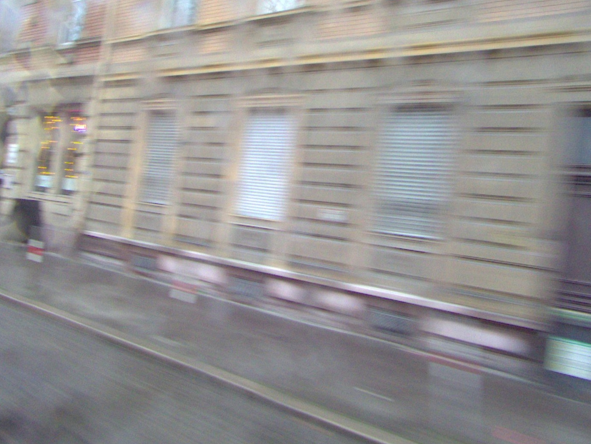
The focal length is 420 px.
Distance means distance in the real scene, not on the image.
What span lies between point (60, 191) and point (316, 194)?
745 cm

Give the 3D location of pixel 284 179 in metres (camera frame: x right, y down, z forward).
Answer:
(-0.21, -0.73, 7.47)

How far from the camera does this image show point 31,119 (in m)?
11.1

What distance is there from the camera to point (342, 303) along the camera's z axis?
6.60 metres

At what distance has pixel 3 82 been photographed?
11.2m

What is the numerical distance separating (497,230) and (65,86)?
10.1 m

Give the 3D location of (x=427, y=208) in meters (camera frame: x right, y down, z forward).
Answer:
(1.92, -0.19, 6.33)

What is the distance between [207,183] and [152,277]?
7.31ft

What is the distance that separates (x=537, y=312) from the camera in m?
5.47

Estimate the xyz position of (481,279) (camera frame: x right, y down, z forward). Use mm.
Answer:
(2442, 735, 5748)

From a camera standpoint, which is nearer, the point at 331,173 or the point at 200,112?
the point at 331,173

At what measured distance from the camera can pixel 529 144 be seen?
5632 mm

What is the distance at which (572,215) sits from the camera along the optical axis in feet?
18.4

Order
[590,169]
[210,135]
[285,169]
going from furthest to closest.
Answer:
[210,135]
[285,169]
[590,169]

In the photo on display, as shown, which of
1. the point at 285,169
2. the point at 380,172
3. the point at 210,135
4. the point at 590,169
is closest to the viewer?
the point at 590,169

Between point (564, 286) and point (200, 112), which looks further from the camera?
point (200, 112)

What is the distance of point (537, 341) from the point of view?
17.9 feet

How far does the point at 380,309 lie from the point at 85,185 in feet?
23.5

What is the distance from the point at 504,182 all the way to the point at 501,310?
62.9 inches

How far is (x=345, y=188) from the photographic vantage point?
265 inches

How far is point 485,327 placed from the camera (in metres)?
5.72

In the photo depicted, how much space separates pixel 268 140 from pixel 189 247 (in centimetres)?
251

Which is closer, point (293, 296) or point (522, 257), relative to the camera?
point (522, 257)
